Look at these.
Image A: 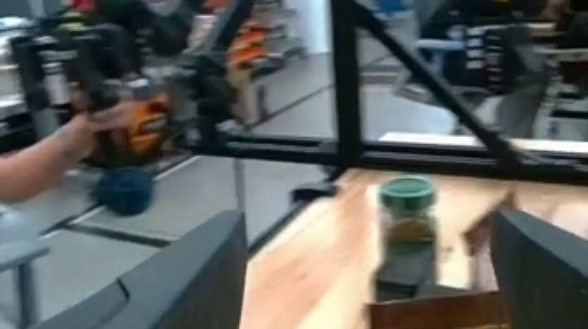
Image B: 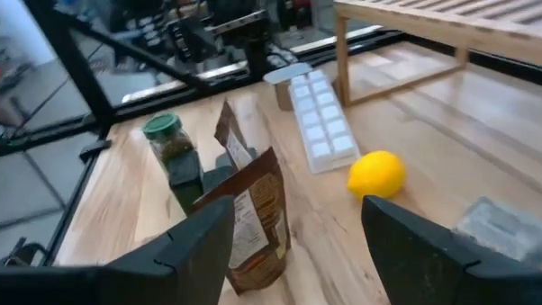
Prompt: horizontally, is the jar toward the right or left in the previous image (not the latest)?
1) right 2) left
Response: 1) right

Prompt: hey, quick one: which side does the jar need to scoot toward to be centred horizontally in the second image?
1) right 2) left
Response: 1) right

